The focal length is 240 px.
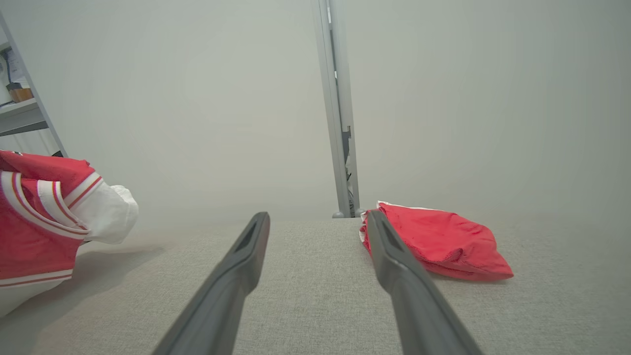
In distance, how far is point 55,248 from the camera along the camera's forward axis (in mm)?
320

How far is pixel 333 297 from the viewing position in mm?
276

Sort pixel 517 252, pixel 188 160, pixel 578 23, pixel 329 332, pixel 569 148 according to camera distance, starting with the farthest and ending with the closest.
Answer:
pixel 188 160 → pixel 569 148 → pixel 578 23 → pixel 517 252 → pixel 329 332

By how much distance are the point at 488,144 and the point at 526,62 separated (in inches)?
8.15

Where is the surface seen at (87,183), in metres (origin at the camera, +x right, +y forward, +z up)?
(-0.329, 0.343, -0.010)

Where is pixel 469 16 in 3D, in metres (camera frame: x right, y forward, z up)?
(0.359, 0.544, 0.373)

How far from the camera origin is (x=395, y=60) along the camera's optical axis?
610 mm

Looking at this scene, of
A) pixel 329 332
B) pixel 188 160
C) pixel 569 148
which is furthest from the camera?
pixel 188 160

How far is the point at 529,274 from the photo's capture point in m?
0.268

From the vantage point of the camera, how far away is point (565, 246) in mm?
309

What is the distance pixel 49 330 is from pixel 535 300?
570 millimetres

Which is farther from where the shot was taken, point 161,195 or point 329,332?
point 161,195

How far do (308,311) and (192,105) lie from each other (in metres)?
0.696

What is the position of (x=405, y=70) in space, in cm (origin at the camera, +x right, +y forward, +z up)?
(23.4, 61.2, 27.1)

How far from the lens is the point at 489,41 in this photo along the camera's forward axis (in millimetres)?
553

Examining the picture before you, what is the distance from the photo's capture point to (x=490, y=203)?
690 millimetres

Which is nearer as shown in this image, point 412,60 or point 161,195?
point 412,60

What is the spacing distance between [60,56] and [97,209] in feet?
2.466

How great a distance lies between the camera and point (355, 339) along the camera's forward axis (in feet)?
0.734

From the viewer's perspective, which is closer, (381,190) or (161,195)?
(381,190)

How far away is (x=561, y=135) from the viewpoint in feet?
1.921

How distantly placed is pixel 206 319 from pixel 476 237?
313mm

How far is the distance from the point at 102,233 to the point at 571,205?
42.35 inches
